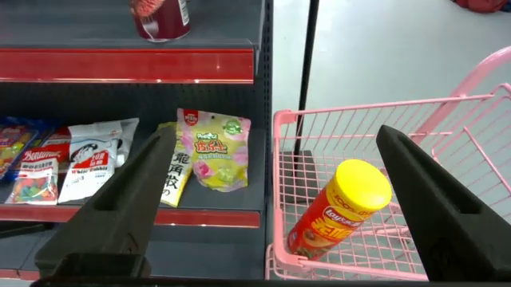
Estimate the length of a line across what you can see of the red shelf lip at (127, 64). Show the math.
Actual size ≈ 4.0 cm
Endpoints: (127, 49), (127, 82)
Size in pixels = 82 - 49 = 33 px
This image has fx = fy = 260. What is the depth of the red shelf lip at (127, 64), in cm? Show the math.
Distance from the camera = focal length × actual size / size in pixels = 260 × 4.0 / 33 = 31.5 cm
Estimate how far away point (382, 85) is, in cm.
178.2
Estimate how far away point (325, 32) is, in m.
2.233
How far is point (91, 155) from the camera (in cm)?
69.0
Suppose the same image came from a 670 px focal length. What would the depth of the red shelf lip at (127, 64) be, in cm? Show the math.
Distance from the camera = focal length × actual size / size in pixels = 670 × 4.0 / 33 = 81.2 cm
